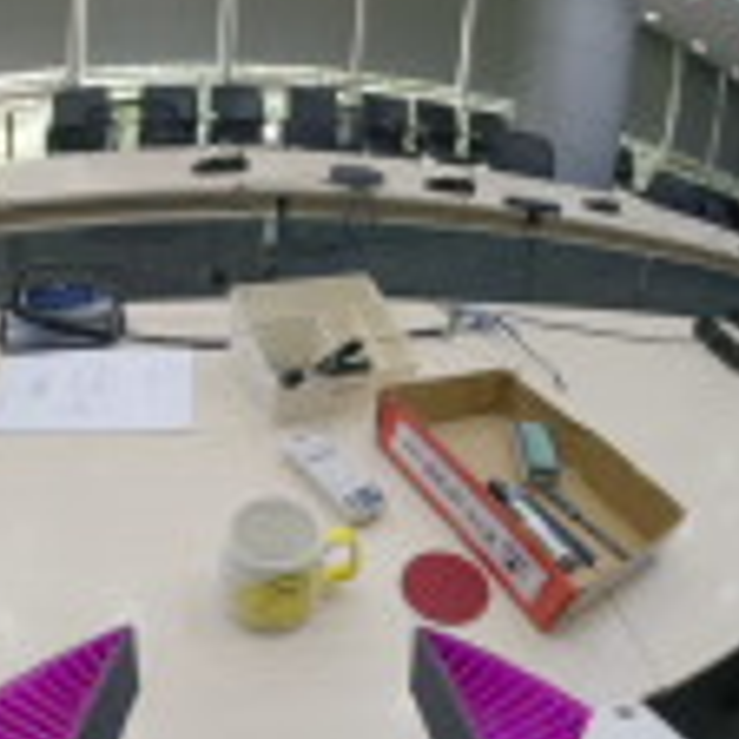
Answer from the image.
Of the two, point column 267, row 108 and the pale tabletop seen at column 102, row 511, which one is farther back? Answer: Point column 267, row 108.
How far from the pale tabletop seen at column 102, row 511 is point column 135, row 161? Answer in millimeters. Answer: 2130 mm.
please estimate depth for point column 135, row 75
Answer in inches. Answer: 172 in.
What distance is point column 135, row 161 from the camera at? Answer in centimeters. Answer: 223 cm.
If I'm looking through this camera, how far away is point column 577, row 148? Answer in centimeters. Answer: 431 cm.
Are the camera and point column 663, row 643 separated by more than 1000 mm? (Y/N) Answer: N.
